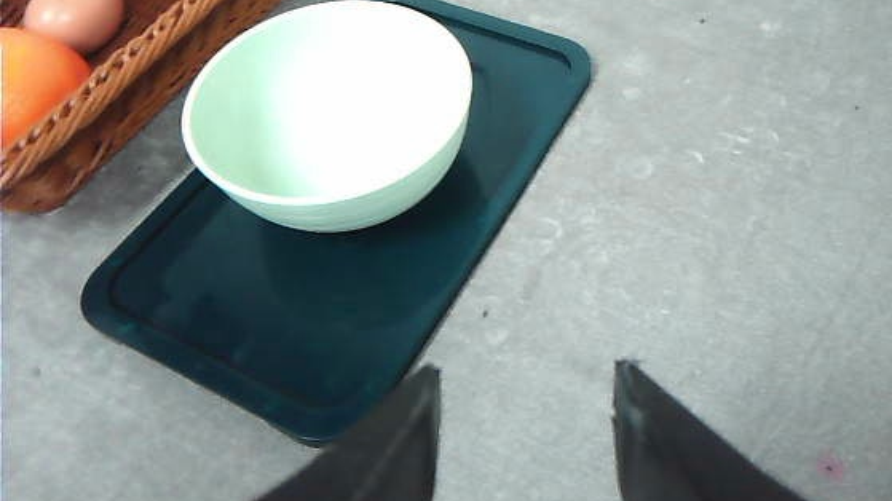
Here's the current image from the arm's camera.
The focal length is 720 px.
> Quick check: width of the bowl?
Approximately 130 millimetres.
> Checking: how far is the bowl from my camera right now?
387 millimetres.
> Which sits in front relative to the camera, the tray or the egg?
The tray is closer to the camera.
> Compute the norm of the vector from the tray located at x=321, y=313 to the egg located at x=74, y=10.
Estimated: 241 millimetres.
